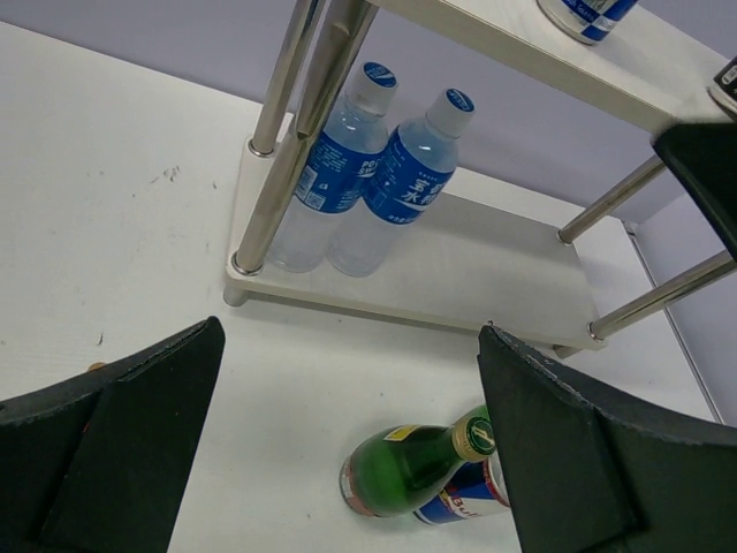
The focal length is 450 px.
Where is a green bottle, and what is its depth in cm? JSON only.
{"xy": [403, 466], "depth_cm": 33.7}
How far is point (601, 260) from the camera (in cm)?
81.9
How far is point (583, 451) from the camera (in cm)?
7.5
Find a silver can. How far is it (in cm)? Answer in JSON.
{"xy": [584, 20], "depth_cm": 27.0}
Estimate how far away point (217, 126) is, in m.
0.589
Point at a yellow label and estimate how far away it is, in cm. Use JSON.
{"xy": [397, 434], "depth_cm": 36.0}
